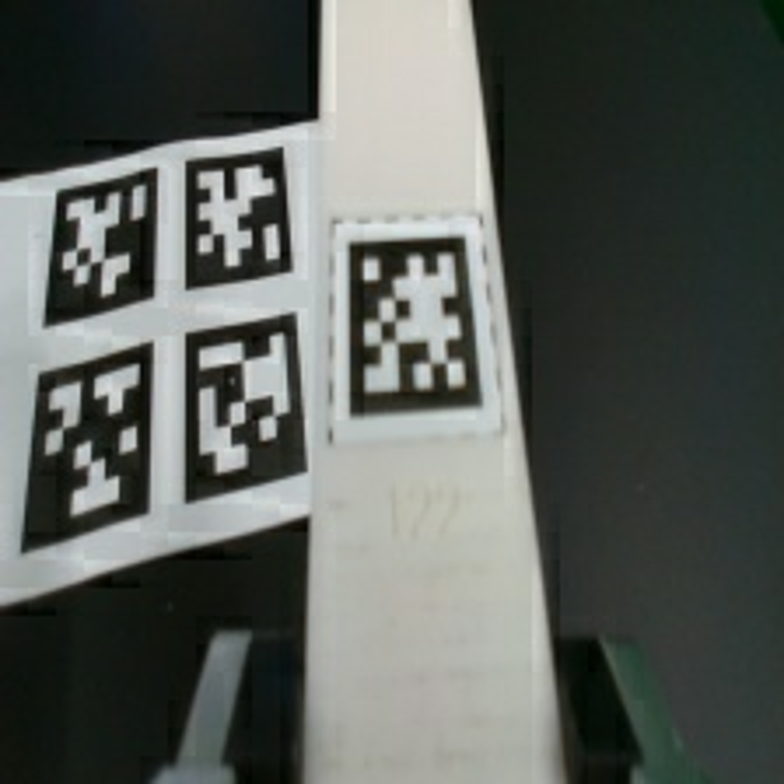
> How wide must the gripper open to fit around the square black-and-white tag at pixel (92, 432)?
The estimated width of the square black-and-white tag at pixel (92, 432) is 1.8 inches.
